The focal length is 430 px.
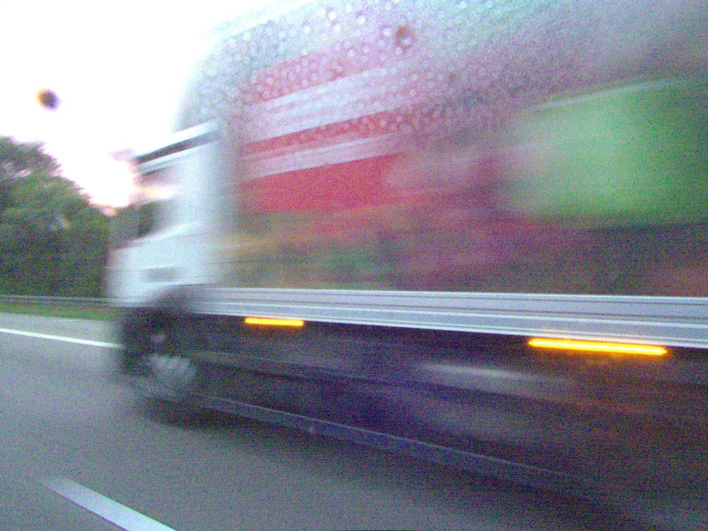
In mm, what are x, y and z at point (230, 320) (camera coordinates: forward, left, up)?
(4500, 1260, -543)

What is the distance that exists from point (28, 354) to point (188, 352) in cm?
686

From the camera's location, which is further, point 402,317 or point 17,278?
point 17,278

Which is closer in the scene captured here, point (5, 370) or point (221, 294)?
point (221, 294)

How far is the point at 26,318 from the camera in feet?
57.7

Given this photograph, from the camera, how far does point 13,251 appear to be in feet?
109

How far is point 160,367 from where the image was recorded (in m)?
4.77

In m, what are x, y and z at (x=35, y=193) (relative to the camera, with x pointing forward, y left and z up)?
(31.10, 21.83, 4.74)

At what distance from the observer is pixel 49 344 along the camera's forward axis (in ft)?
34.8

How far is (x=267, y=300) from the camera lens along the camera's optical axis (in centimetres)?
365

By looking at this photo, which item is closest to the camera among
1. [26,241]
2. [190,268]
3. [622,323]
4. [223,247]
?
[622,323]

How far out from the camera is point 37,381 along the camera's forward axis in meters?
6.76

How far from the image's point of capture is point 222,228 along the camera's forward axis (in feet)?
14.0

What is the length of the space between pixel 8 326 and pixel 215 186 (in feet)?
48.6

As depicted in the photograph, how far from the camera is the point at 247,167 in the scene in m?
4.07

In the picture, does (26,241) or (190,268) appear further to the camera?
(26,241)

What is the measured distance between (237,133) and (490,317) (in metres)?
2.95

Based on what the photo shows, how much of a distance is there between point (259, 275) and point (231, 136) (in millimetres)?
1311

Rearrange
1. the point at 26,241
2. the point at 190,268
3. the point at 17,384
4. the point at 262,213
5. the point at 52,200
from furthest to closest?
1. the point at 26,241
2. the point at 52,200
3. the point at 17,384
4. the point at 190,268
5. the point at 262,213

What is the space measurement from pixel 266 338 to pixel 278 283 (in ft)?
1.56

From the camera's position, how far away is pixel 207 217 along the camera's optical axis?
4.36 metres

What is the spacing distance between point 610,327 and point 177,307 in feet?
13.1

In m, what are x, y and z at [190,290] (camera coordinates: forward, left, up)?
(4.53, 1.67, -0.25)
